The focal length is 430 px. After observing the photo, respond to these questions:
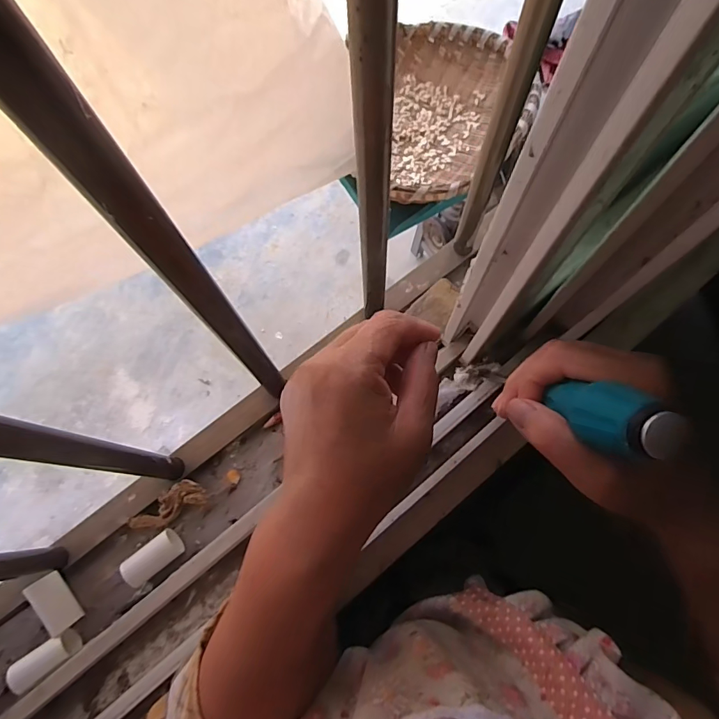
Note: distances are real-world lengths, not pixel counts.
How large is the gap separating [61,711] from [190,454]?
206mm

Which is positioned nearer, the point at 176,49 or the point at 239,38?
the point at 176,49

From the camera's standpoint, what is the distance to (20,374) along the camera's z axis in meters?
1.45

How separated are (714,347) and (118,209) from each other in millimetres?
1668

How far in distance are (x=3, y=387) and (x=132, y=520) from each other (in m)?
1.46

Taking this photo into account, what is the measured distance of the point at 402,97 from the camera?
93.4cm

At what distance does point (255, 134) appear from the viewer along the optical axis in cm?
56.8

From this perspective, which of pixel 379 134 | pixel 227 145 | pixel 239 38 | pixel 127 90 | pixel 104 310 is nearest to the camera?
pixel 379 134

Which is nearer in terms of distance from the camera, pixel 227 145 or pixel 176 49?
pixel 176 49

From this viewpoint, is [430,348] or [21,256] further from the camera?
[21,256]

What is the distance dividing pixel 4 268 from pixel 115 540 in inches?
10.73

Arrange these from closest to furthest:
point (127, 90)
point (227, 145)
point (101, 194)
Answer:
point (101, 194) < point (127, 90) < point (227, 145)

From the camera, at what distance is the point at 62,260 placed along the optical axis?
18.12 inches

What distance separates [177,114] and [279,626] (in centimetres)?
45.2

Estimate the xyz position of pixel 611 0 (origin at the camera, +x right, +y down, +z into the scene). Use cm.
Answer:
(7.4, -10.5, 13.2)

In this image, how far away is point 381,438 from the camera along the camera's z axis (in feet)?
0.67

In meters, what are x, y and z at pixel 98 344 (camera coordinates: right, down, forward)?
(-0.925, -0.050, 1.541)

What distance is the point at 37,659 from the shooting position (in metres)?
0.32

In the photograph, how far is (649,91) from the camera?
13.8 centimetres

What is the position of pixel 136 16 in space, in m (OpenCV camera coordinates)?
(-0.178, -0.273, 0.359)

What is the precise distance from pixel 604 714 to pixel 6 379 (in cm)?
178.6

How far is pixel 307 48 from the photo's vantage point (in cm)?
56.6

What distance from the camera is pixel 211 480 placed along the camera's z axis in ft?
1.24
